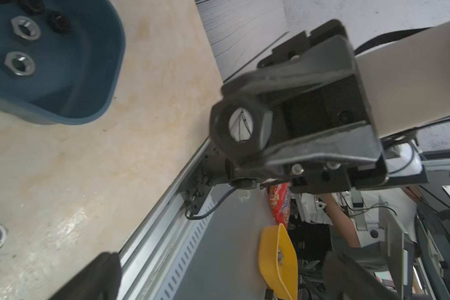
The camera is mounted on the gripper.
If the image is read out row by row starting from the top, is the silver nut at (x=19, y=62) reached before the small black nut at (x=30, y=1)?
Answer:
No
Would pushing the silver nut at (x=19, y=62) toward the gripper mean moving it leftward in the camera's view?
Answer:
No
